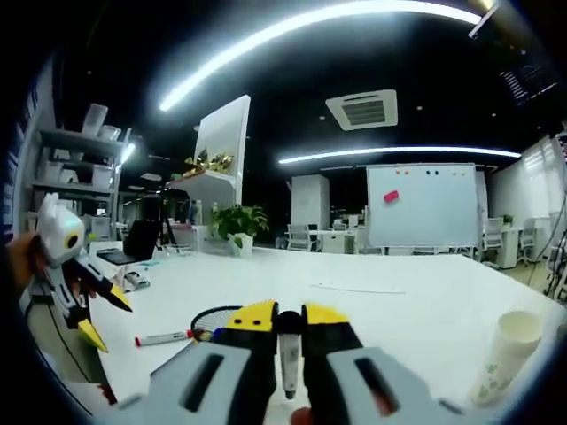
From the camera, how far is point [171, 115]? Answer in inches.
Depth: 96.4 in.

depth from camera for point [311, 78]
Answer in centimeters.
191.0 cm from the camera.

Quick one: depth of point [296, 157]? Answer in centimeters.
Close to 453.0 cm.

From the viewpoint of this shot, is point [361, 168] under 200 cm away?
Nope

